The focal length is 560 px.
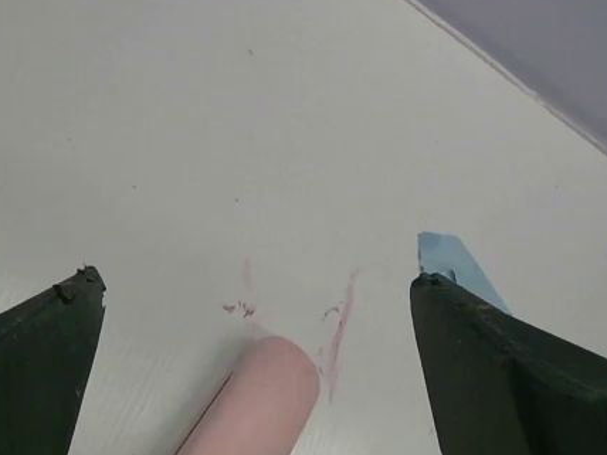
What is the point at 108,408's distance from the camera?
0.348 metres

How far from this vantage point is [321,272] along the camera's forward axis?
1.509 feet

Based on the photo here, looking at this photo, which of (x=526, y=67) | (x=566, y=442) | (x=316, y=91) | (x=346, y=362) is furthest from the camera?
(x=526, y=67)

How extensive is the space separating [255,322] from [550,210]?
0.394m

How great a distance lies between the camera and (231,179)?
0.447m

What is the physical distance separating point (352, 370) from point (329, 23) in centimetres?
34.3

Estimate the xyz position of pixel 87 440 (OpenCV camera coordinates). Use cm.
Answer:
(-13.3, 13.0, 33.7)

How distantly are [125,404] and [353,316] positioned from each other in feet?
0.633

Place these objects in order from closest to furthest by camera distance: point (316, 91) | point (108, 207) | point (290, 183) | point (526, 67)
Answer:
point (108, 207), point (290, 183), point (316, 91), point (526, 67)

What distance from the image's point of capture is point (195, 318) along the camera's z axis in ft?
1.296

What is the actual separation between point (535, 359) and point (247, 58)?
0.451m

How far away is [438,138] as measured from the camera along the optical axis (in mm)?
584

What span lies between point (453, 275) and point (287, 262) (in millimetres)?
171

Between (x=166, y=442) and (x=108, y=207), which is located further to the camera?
(x=108, y=207)

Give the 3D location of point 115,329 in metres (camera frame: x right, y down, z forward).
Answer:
(-0.125, 0.068, 0.366)

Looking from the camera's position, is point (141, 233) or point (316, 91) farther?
point (316, 91)

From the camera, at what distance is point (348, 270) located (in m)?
0.473

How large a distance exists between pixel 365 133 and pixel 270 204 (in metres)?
0.137

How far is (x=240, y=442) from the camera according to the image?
0.344 m

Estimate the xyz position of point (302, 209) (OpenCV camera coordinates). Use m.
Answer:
(-0.001, -0.016, 0.471)

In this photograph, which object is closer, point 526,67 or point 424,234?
point 424,234

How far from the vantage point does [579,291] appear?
612 mm

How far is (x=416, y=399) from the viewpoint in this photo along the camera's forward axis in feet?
1.524
